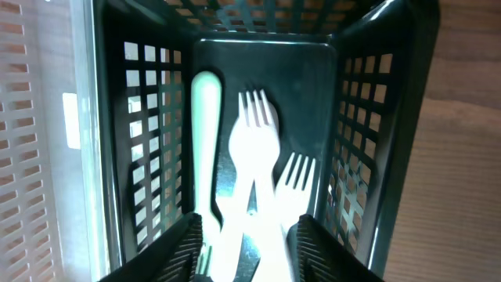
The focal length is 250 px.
From fingertips to the black basket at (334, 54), what's the distance? Measure in cm. Leave out the unit.
13.0
